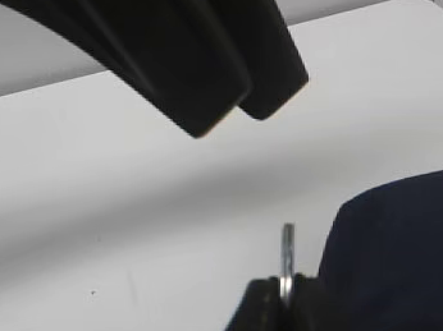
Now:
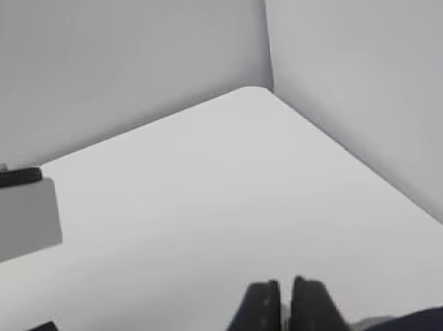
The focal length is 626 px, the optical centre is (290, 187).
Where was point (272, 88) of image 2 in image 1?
out of view
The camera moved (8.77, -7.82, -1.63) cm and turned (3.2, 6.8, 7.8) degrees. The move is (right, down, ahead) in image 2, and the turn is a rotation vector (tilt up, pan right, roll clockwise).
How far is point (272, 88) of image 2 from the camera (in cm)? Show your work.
In image 1: out of view, so can't triangulate
Depth ~ 87.0 cm
